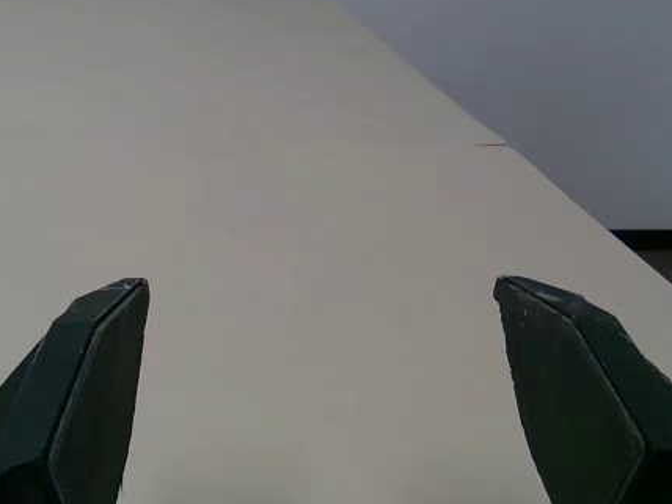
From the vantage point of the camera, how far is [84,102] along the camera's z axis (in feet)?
1.490

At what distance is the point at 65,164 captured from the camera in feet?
1.198

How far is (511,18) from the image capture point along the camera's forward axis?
1.087 metres

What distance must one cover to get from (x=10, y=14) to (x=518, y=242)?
57.7cm

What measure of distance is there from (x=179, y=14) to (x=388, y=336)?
60.1 cm

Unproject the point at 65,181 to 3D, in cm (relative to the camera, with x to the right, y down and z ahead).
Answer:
(-15.8, -4.1, 34.6)

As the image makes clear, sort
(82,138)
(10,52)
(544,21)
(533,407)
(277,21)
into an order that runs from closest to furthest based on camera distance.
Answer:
1. (533,407)
2. (82,138)
3. (10,52)
4. (277,21)
5. (544,21)

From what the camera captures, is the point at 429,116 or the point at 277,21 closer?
the point at 429,116

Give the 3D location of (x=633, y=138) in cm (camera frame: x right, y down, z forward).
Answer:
(61.3, -23.4, 134.0)

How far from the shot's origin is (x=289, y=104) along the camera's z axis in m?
0.521

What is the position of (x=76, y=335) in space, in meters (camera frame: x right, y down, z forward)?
(-0.040, 0.013, 0.090)

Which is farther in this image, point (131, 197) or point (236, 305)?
point (131, 197)

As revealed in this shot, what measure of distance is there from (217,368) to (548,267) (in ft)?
0.678

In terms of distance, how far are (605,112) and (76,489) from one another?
1.357 meters

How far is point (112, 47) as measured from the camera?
1.915ft

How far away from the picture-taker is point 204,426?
21.4 cm

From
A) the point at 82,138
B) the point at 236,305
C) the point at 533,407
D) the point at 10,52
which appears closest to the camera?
the point at 533,407

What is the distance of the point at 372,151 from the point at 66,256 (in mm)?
247

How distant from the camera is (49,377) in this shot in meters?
0.082

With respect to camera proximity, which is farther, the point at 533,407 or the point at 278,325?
the point at 278,325

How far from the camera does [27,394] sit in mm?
79

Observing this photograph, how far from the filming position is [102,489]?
0.295 ft

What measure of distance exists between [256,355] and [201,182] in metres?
0.157
